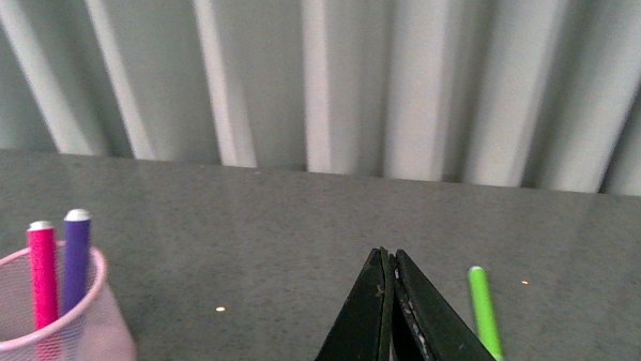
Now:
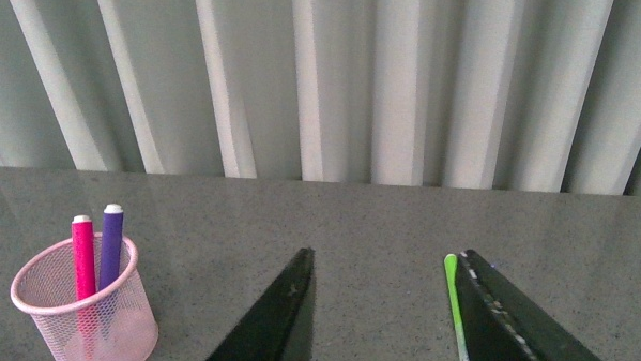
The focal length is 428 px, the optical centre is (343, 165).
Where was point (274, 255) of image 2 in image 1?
[274, 261]
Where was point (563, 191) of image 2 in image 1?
[602, 191]
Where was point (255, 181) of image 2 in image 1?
[254, 171]
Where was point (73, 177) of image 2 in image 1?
[53, 161]
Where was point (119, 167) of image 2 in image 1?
[106, 151]
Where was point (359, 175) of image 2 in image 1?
[370, 166]
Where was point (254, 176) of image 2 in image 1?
[254, 164]
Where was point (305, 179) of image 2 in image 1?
[311, 170]
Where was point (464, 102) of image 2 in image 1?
[495, 89]
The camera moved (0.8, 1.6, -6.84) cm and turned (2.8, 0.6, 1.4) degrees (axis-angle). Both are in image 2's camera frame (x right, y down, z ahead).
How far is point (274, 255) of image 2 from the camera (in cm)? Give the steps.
Same point in image 1: (274, 261)
Lens distortion: small
With the camera's turn undone = (274, 261) rotated by (-2.8, -0.6, -1.4) degrees = (271, 285)
Parallax in y = 285 - 255 = 30 px
Pixels from centre = 285 - 165 = 120 px
Depth = (focal length * move down - pixels from centre * move ahead) / parallax = (428 * 1.6 - 120 * (-6.84)) / 30 = (684.8 - (-820.8)) / 30 = 1505.6 / 30 = 50.2 cm
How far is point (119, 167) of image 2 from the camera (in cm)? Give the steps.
Same point in image 1: (106, 151)
Lens distortion: small
With the camera's turn undone = (106, 151) rotated by (-2.8, -0.6, -1.4) degrees = (100, 178)
Parallax in x = 100 - 119 = -19 px
Pixels from centre = 100 - 343 = -243 px
Depth = (focal length * move right - pixels from centre * move ahead) / parallax = (428 * 0.8 - (-243) * (-6.84)) / (-19) = (342.4 - 1662.12) / (-19) = -1319.72 / (-19) = 69.5 cm
